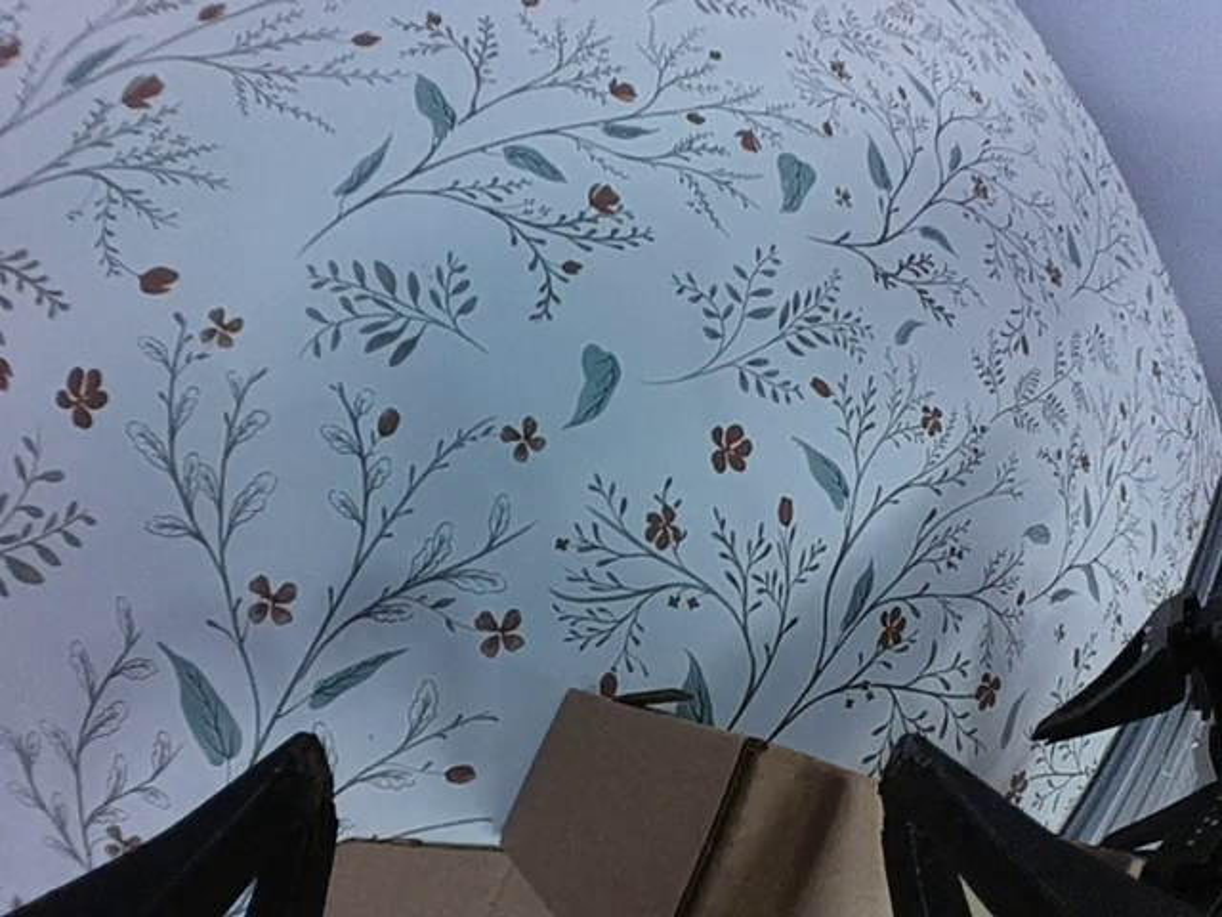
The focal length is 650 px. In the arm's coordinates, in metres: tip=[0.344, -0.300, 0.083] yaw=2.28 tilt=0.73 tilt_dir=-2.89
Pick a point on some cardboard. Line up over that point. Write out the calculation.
Cardboard: at (646, 812)
Where the gripper would land: (495, 697)
Offset right in the picture ≈ 0.017 m
Offset up in the picture ≈ -0.015 m
Picture right, in the arm's axes = (cos(yaw), sin(yaw)) = (cos(2.28), sin(2.28)) = (-0.651, 0.759)
Picture up, in the arm's axes = (-sin(yaw), cos(yaw)) = (-0.759, -0.651)
Move = offset right × picture right + offset up × picture up = 0.017 × (-0.651, 0.759) + (-0.015) × (-0.759, -0.651) = (0.000, 0.023) m
Goal = tip + move = (0.344, -0.300) + (0.000, 0.023) = (0.344, -0.277) m
Distance to move = √(0.000² + 0.023²) = 0.023 m
Lined up to begin with (within 0.02 m)? 0.023 ≥ 0.02, so no
